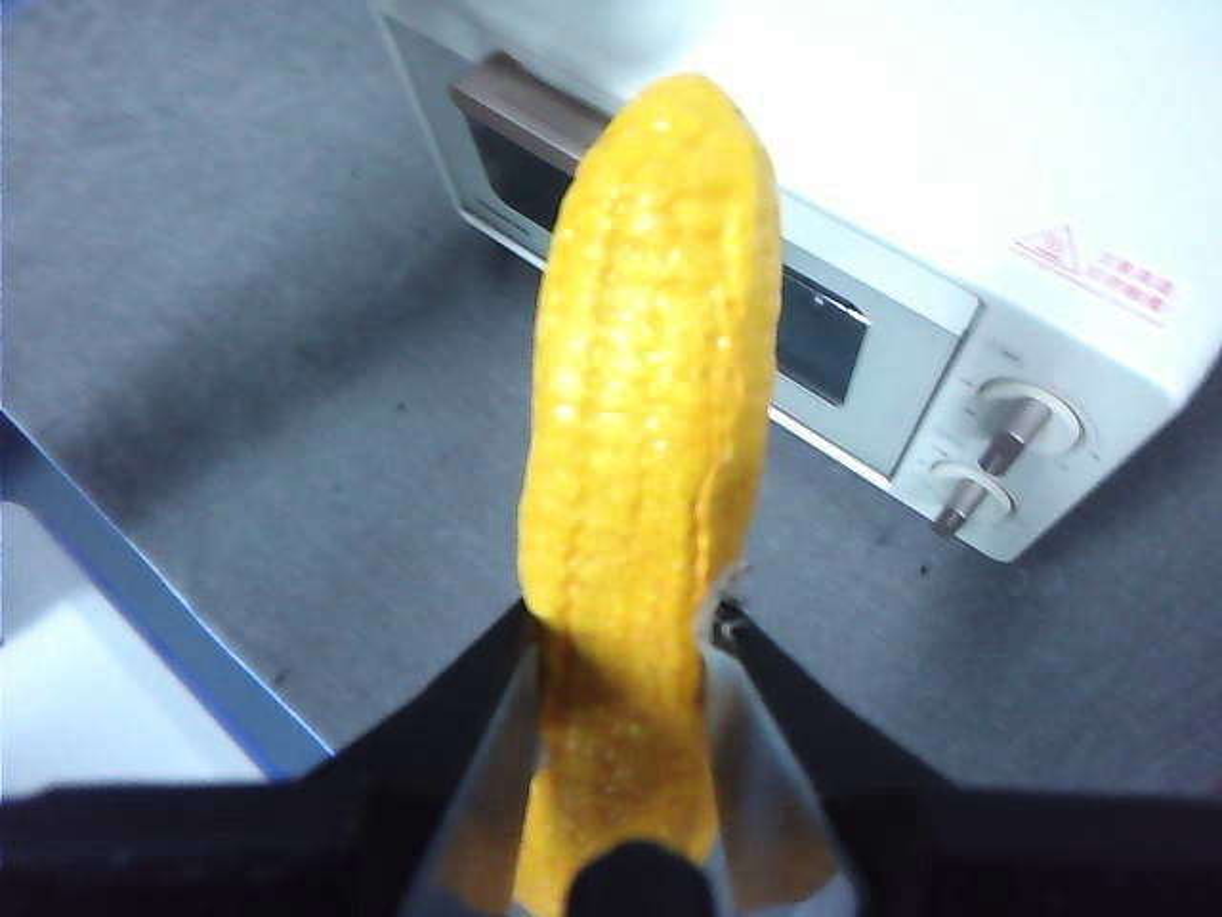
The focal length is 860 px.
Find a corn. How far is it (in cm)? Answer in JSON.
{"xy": [652, 442], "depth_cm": 10.7}
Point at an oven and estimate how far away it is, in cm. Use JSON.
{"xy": [1070, 170], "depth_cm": 27.9}
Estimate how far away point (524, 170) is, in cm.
42.1
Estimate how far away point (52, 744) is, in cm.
43.6
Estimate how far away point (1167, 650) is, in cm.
41.2
